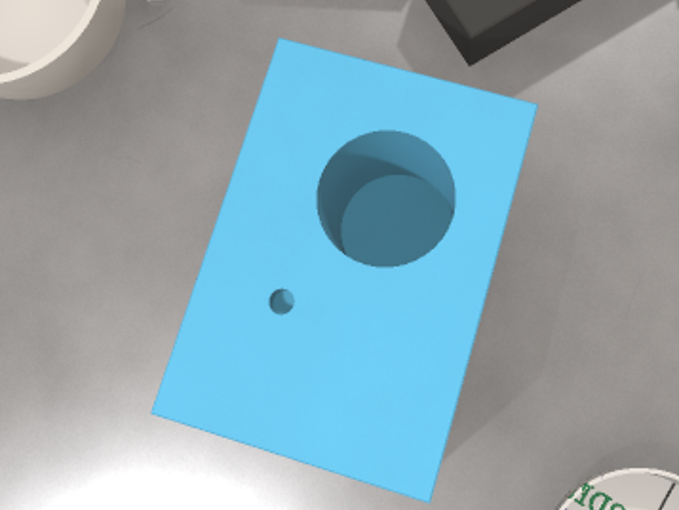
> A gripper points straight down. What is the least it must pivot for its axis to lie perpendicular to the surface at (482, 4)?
0 deg
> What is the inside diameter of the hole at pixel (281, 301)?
0.007 m
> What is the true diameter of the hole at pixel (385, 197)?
0.039 m
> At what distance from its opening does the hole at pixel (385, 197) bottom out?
0.054 m
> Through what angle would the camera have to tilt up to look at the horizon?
79 deg
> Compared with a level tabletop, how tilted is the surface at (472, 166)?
0 deg
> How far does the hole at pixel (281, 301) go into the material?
0.006 m
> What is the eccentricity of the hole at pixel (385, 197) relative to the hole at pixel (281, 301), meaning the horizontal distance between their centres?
0.040 m
